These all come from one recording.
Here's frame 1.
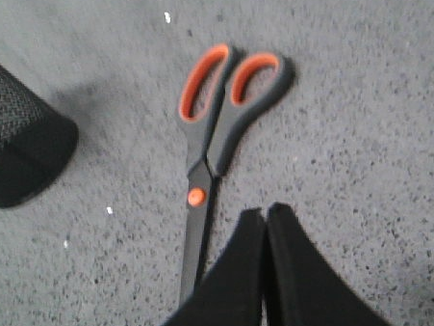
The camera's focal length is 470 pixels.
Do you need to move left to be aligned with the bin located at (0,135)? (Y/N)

Y

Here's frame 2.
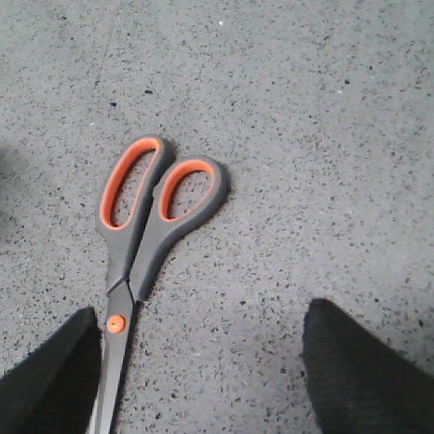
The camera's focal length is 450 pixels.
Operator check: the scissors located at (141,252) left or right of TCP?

Left

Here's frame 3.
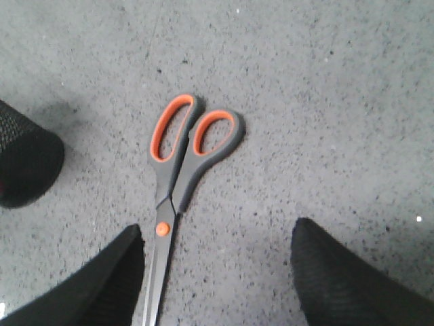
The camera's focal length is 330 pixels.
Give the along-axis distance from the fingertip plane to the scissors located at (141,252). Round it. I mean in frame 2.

14 centimetres

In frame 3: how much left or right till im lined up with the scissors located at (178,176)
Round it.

3 centimetres left

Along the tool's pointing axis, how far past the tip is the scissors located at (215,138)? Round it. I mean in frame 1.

16 centimetres

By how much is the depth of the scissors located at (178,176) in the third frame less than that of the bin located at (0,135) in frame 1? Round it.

6 centimetres

